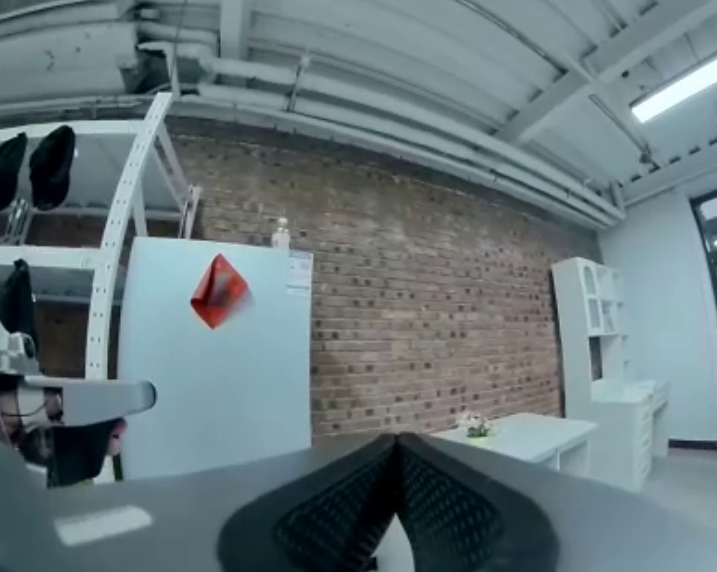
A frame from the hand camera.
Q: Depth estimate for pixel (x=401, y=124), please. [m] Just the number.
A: 1.53
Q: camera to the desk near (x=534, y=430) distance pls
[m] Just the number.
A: 1.25
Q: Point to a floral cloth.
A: No floral cloth in this image
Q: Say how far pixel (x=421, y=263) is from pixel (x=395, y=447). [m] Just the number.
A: 1.63
